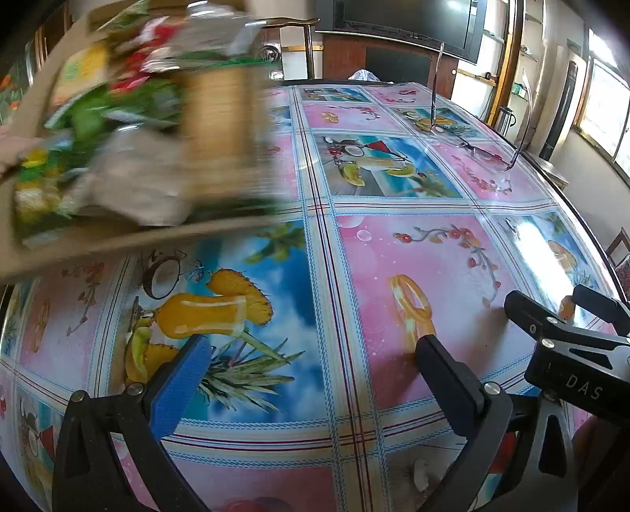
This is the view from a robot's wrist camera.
depth to the spot at pixel (x=497, y=313): 12.0 centimetres
measured depth of the spot at pixel (x=277, y=435): 8.6 centimetres
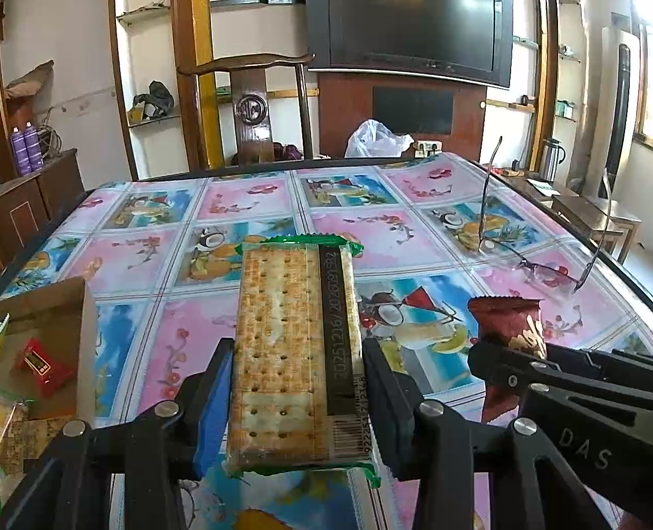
depth to the spot at pixel (x=406, y=59): 131.1 centimetres
measured depth of the spot at pixel (x=282, y=110): 143.1 centimetres
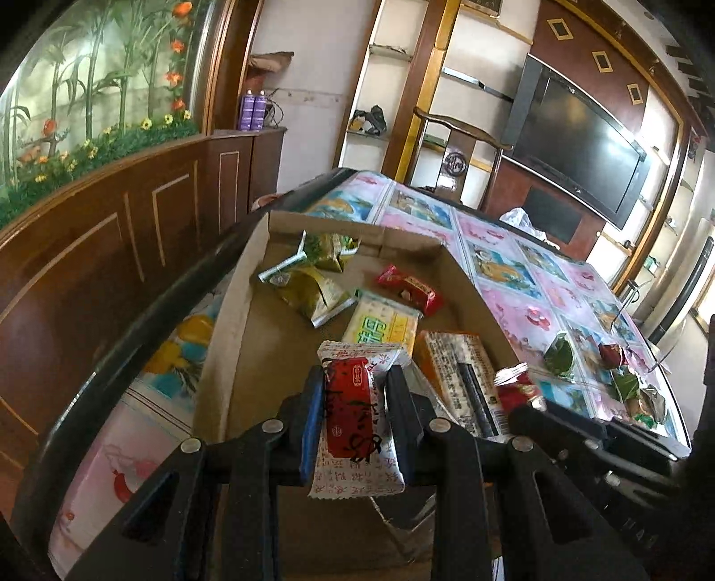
depth to the spot at pixel (x=376, y=486): 8.7 centimetres
measured depth of the spot at pixel (x=320, y=532): 9.9 centimetres
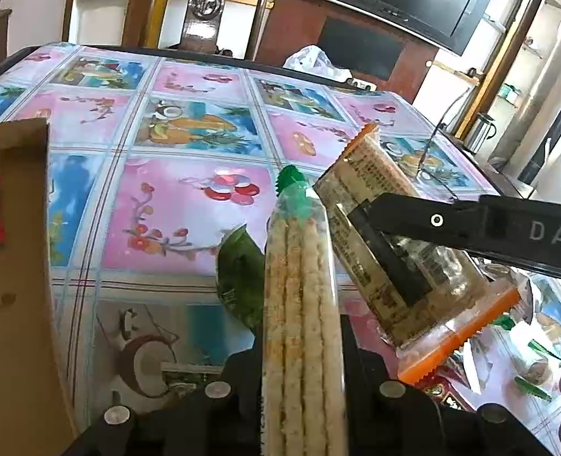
depth to the spot at pixel (x=548, y=346): 22.6 centimetres
measured depth of the spot at pixel (x=67, y=162): 23.5 centimetres
